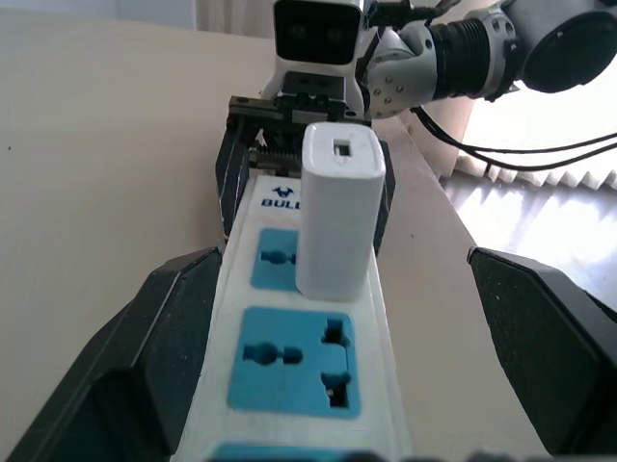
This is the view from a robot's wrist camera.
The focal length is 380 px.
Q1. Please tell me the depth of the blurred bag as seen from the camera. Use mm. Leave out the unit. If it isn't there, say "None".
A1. None

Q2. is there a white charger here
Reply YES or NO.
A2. YES

